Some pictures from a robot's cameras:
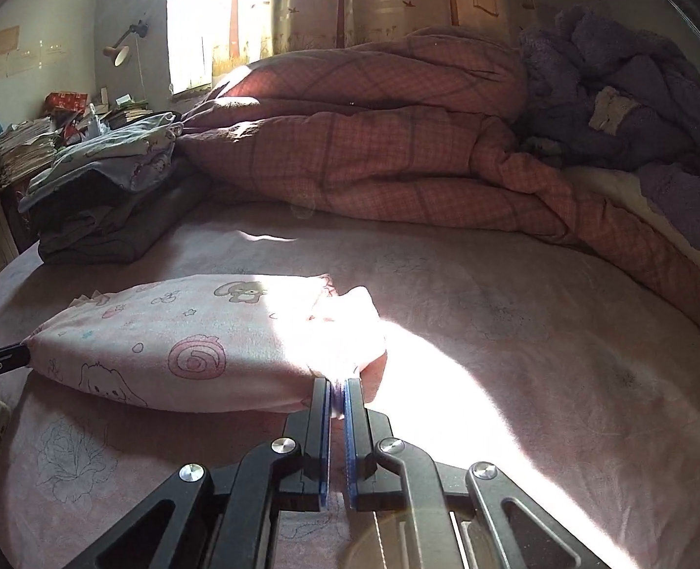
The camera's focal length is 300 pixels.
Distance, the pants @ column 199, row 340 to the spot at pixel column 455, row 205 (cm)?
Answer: My estimate is 32.8 centimetres.
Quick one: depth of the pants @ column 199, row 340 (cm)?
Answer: Estimated at 14.3 centimetres.
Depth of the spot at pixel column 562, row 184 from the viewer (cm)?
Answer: About 31.0 centimetres.
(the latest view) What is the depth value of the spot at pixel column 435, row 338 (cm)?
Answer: The camera is 19.8 centimetres from the spot at pixel column 435, row 338.
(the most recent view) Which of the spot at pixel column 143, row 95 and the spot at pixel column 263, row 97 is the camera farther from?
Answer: The spot at pixel column 143, row 95, I'd say.
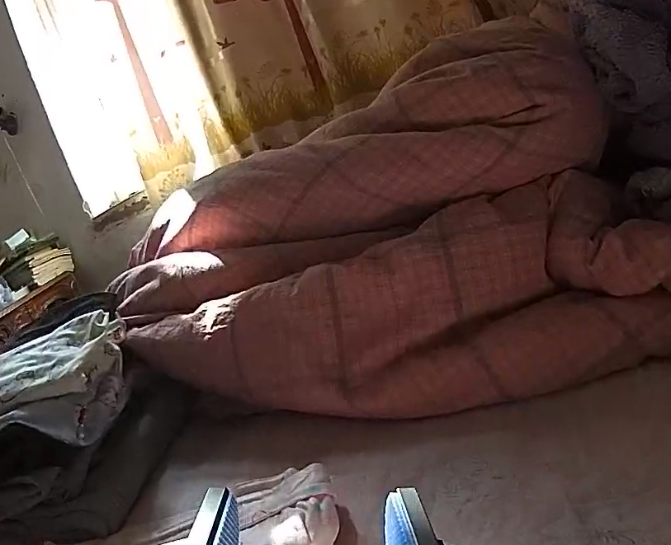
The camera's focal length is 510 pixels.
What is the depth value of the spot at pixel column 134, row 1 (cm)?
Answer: That's 126.7 centimetres.
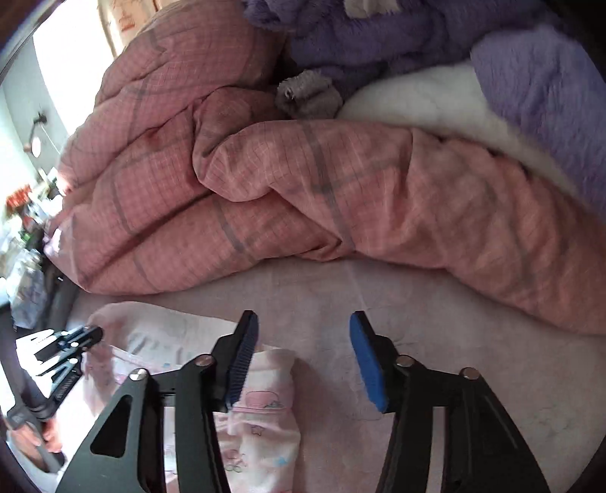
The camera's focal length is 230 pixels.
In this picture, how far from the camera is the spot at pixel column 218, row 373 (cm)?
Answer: The depth is 7.2 centimetres.
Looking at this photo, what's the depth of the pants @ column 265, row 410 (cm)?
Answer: 10.6 centimetres from the camera.
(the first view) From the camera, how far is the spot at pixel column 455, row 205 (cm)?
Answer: About 35.6 centimetres.
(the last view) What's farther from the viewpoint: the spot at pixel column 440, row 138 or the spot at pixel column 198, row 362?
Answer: My answer is the spot at pixel column 440, row 138.
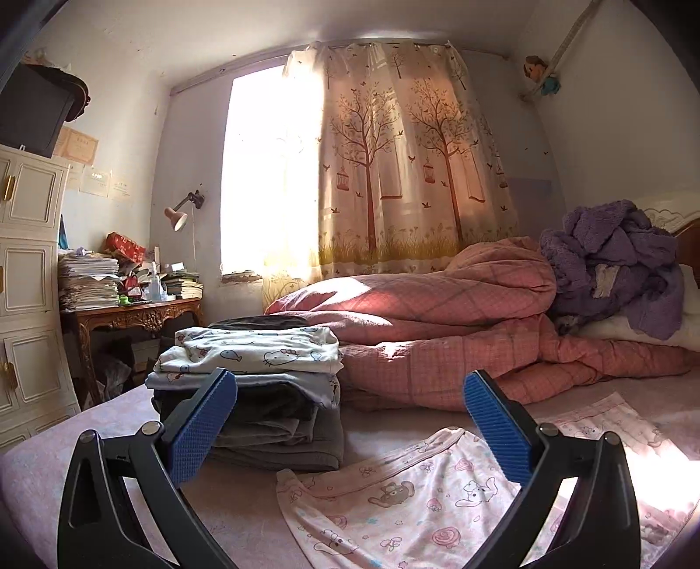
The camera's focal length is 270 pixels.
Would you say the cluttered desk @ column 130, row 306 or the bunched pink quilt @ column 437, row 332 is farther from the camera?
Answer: That's the cluttered desk.
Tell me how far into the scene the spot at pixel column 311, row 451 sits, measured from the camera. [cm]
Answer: I'd estimate 31.6 centimetres.
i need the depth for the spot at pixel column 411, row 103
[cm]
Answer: Close to 125.7 centimetres.
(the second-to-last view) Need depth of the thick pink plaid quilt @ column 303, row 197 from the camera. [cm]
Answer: It's roughly 15.0 centimetres from the lens.
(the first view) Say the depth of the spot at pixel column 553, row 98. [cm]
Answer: The spot at pixel column 553, row 98 sits about 32.7 centimetres away.
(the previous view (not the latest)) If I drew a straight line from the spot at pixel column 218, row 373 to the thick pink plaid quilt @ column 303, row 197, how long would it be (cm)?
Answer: About 11.6 centimetres apart.
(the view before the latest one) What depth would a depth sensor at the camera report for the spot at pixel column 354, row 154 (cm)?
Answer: Around 13.2 centimetres.
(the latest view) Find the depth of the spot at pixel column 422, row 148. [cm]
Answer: Depth: 127.2 centimetres.
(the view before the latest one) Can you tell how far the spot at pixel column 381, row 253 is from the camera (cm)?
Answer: That's 14.2 centimetres.
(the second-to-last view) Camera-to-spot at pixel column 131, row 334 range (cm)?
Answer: About 19.7 centimetres.
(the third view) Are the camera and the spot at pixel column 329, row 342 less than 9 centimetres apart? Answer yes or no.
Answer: No
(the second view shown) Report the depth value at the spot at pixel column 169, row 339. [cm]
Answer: Depth: 54.1 centimetres.
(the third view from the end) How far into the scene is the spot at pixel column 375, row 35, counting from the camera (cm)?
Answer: The spot at pixel column 375, row 35 sits about 119.6 centimetres away.
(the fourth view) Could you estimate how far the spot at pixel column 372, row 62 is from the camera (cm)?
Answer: 134.9 centimetres or so.
